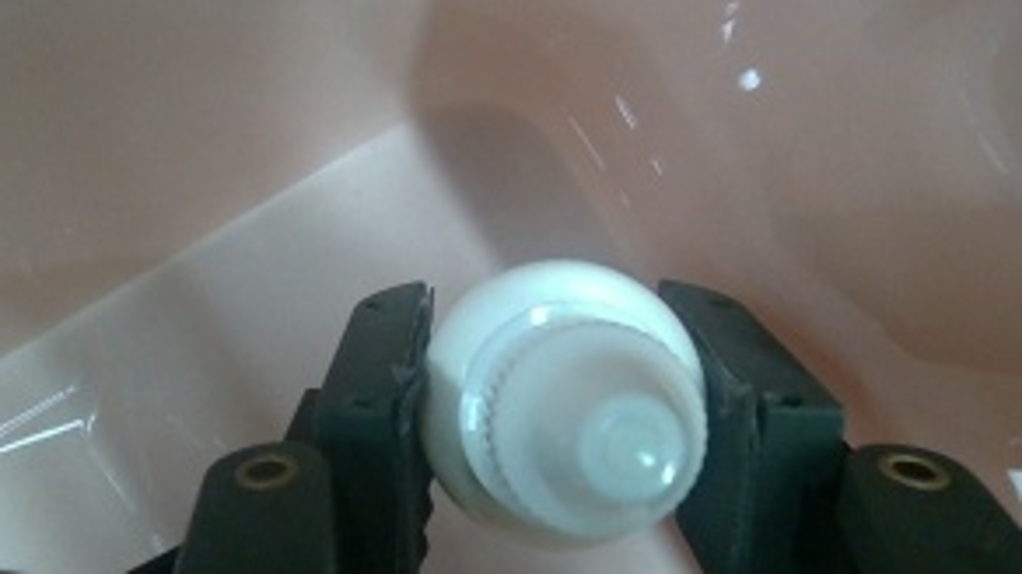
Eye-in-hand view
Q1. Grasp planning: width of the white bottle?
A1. About 2.9cm.

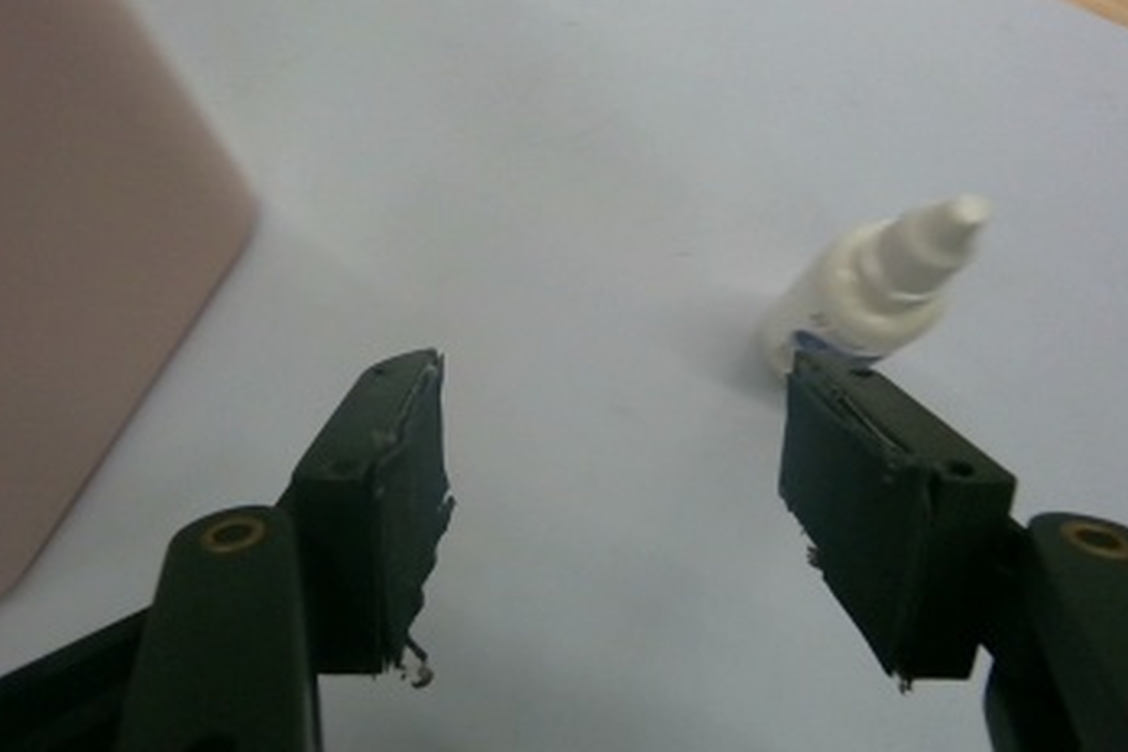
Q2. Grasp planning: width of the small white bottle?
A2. About 2.8cm.

